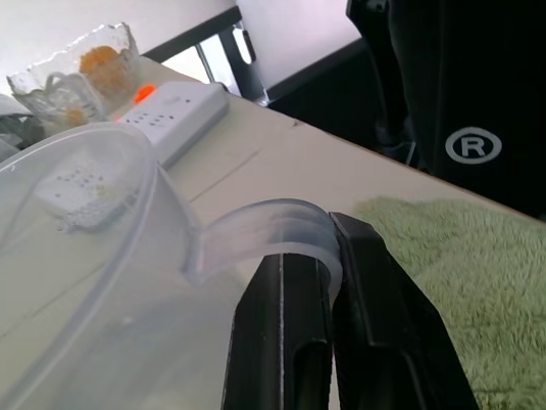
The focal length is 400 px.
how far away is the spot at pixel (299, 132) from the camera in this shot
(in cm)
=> 34.5
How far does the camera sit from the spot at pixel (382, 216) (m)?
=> 0.208
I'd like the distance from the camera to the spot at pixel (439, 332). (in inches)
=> 2.5
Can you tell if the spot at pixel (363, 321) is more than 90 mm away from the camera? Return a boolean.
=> False
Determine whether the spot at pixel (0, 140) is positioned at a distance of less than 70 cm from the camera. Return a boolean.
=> True
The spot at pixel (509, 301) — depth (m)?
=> 0.135
